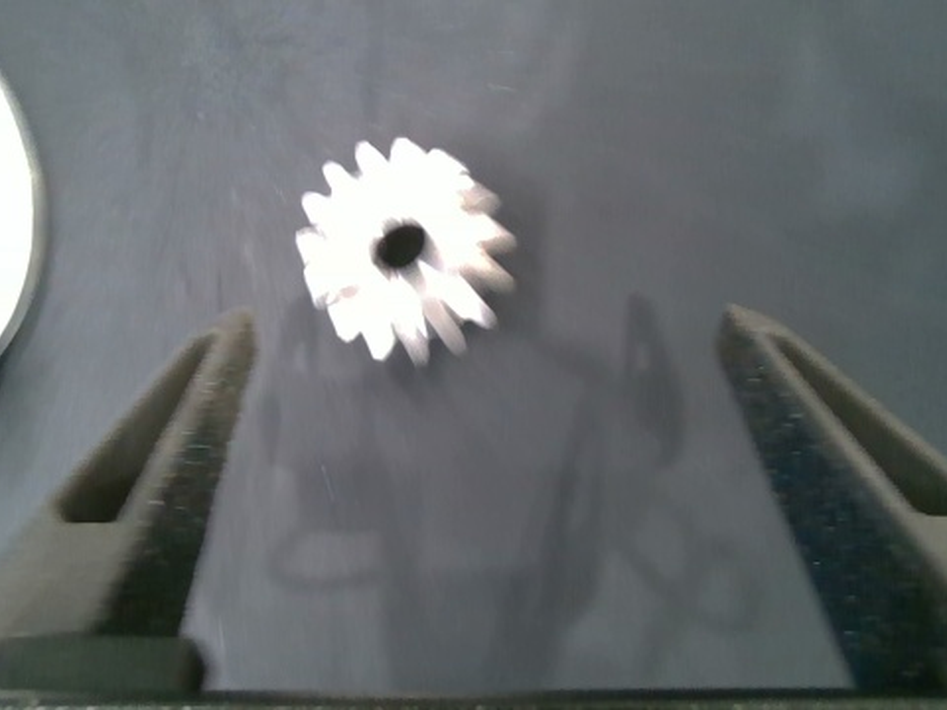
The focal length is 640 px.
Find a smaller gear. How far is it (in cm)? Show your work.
Position in the image: (371, 284)
Edges: (332, 162), (461, 321)
Apparent size = sqrt((461 - 332)**2 + (321 - 162)**2) = 205 px
Real size ~ 5.0 cm
Distance from the camera = focal length * real size / apparent size = 640 * 5.0 / 205 = 15.6 cm
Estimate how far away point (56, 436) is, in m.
0.196
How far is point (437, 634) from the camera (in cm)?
20.6
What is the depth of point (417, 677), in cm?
21.0
